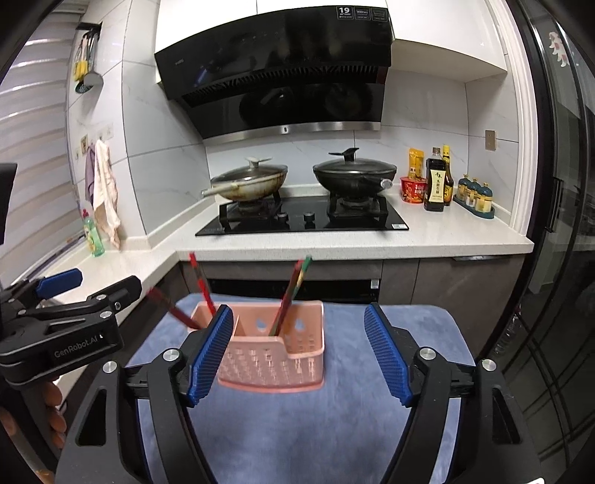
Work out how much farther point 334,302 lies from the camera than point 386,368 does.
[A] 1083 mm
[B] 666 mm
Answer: [B] 666 mm
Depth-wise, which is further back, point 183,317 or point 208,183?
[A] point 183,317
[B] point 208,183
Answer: [B] point 208,183
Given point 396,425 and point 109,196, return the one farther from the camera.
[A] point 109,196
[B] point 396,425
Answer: [A] point 109,196
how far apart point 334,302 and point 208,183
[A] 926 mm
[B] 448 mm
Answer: [A] 926 mm
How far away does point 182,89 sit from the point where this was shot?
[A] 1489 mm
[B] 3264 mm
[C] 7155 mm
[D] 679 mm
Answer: [D] 679 mm
